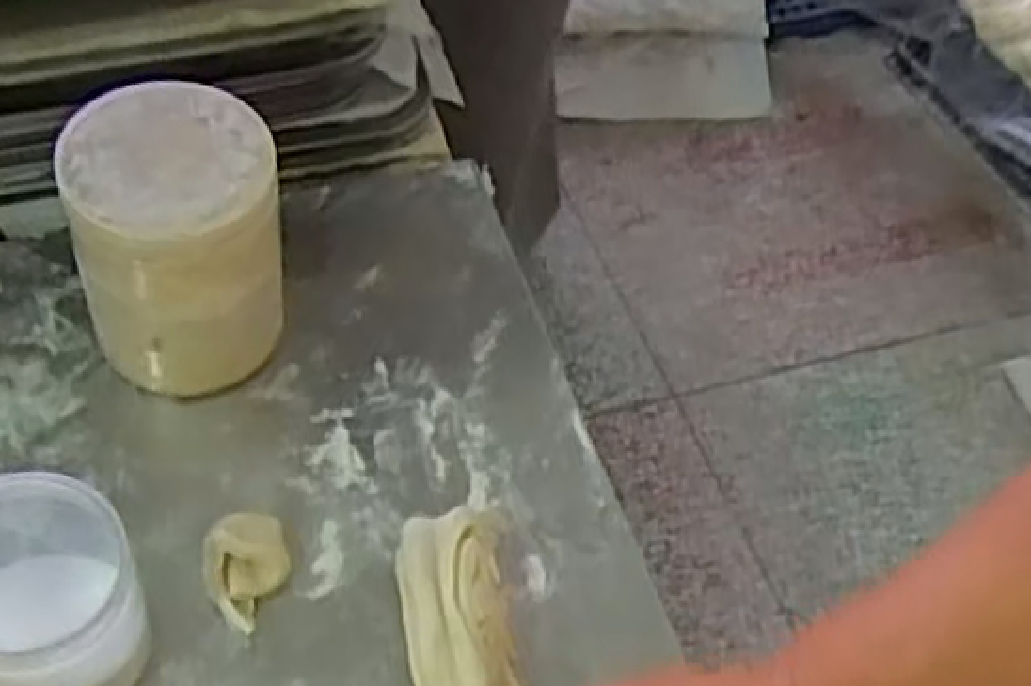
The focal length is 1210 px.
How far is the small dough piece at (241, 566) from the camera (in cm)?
56.1
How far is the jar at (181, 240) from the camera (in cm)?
60.1
